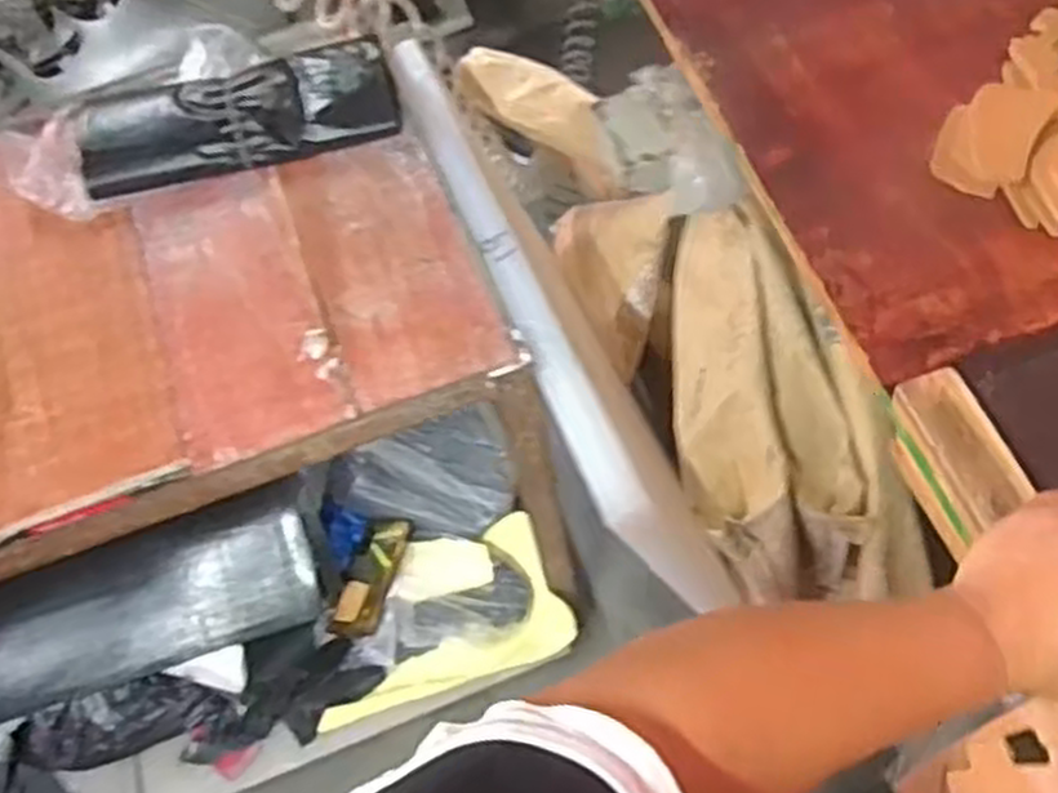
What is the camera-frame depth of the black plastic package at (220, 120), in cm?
99.3
